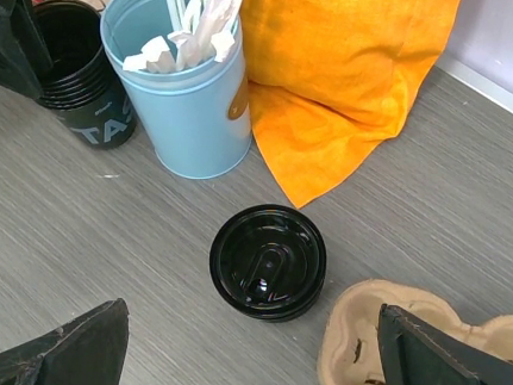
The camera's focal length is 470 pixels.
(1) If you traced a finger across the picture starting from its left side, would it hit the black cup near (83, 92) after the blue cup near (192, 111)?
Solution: No
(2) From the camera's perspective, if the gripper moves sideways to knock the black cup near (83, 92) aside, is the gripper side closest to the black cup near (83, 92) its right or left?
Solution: Left
